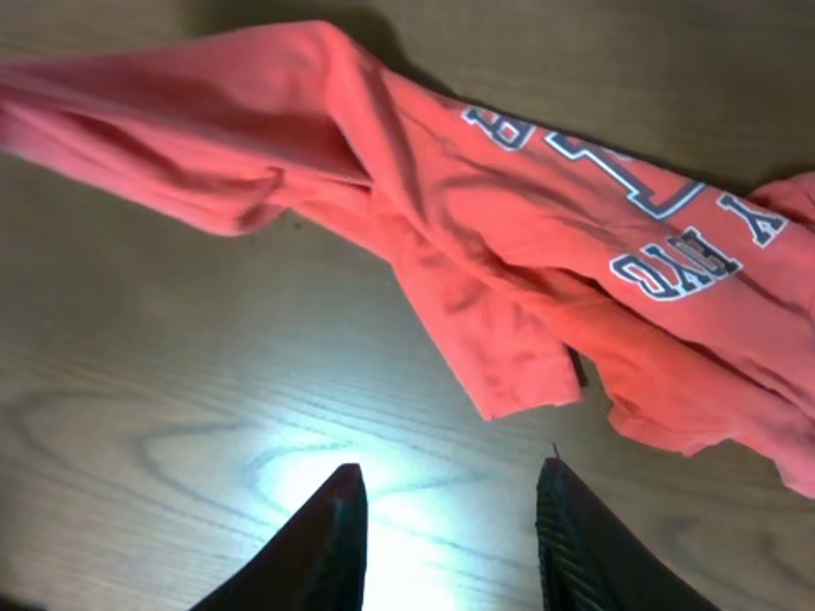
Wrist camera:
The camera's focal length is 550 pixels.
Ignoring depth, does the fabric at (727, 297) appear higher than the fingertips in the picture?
Yes.

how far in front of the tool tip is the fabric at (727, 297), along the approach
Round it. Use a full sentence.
The along-axis distance from the fingertips to the fabric at (727, 297) works out to 26 centimetres.

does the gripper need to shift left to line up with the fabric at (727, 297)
no

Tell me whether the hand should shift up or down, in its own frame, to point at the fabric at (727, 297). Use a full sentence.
In the gripper frame, pointing straight at the fabric at (727, 297) requires the gripper to move down.

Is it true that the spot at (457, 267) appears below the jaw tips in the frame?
No.

